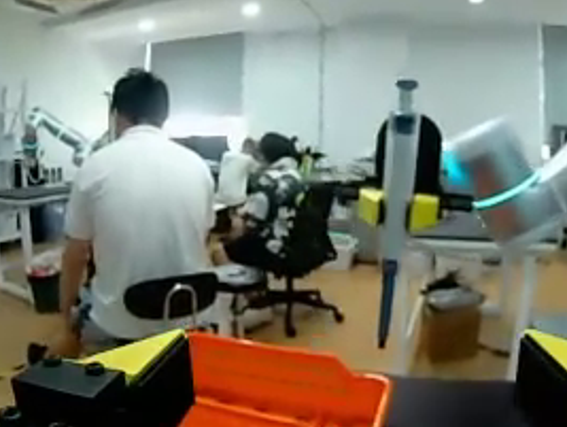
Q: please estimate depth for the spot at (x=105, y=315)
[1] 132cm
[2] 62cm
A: 1
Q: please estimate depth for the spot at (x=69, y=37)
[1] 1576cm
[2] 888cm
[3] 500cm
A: 3
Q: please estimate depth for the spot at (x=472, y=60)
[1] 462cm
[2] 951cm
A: 1
